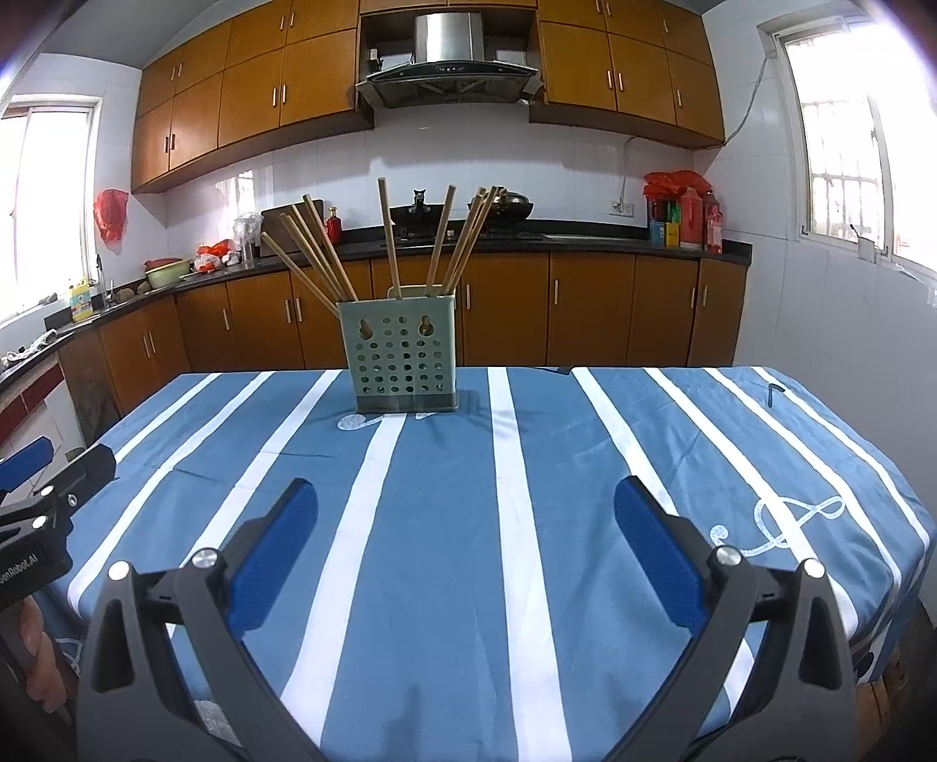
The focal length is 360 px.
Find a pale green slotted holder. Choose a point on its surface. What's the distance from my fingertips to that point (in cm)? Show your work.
Where the fingertips would meet: at (470, 481), depth ≈ 12.9 cm
Pale green slotted holder: at (402, 368), depth ≈ 41.7 cm
Forward = object depth − fingertip depth = 41.7 − 12.9 = 28.8 cm
Right of the fingertips ≈ -7.7 cm
Down from the fingertips ≈ -5.2 cm
Distance = √(forward² + right² + down²) = √(28.8² + (-7.7)² + (-5.2)²) = 30.3 cm
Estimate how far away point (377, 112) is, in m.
1.587
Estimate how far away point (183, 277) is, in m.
1.559
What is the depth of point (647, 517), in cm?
9.0
